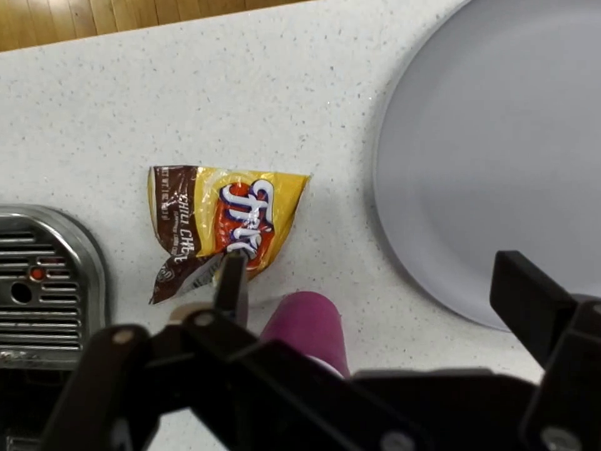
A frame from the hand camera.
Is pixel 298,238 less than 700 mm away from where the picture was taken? yes
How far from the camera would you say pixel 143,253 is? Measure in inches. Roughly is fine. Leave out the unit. 16
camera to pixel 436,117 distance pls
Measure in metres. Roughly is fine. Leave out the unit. 0.33
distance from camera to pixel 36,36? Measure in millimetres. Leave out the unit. 1241
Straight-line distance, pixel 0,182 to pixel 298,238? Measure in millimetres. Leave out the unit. 266
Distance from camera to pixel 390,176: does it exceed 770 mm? no
